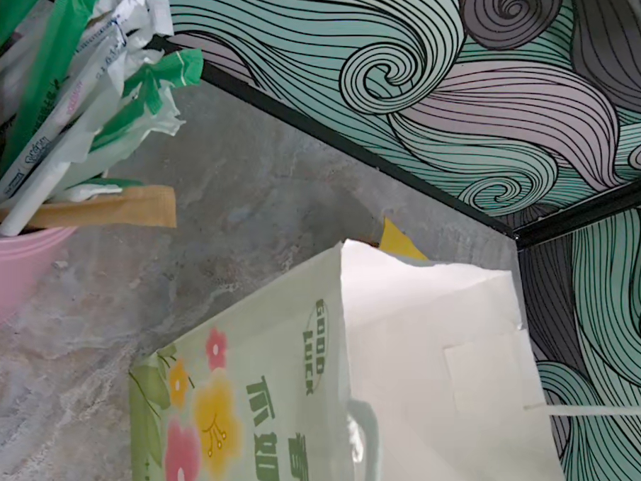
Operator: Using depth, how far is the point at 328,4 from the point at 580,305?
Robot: 0.624 meters
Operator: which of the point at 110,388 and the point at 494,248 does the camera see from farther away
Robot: the point at 494,248
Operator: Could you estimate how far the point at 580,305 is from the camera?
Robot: 0.807 meters
